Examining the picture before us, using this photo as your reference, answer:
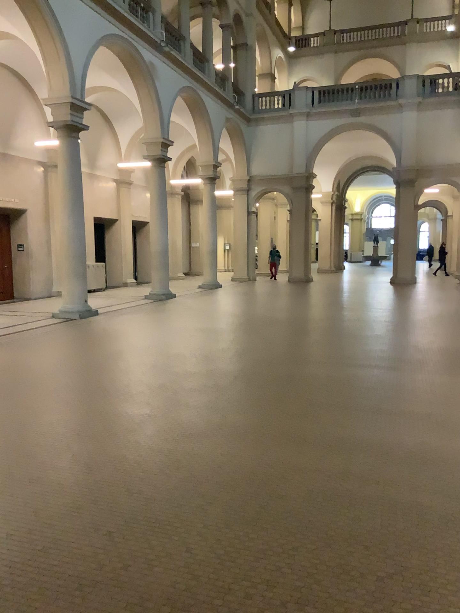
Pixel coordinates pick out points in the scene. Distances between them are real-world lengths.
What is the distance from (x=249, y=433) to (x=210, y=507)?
3.98 ft

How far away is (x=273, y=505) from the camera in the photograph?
3057 millimetres

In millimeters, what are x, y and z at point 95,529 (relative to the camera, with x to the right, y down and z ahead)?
(-732, 1262, 2799)

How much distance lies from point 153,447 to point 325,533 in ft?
5.22

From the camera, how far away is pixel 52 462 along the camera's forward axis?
3.66m

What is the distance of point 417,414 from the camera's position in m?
4.60

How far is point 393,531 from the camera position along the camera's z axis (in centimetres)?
277

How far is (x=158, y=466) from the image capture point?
3564 millimetres

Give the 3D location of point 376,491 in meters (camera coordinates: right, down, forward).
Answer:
(0.93, 1.21, 3.22)

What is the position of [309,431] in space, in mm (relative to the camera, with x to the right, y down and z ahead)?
(669, 1097, 4254)

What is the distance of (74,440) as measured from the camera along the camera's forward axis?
4051 millimetres

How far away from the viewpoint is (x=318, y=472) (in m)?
3.50

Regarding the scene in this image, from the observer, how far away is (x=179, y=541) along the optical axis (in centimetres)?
268

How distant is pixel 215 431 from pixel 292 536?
5.22 ft

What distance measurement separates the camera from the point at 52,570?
244cm
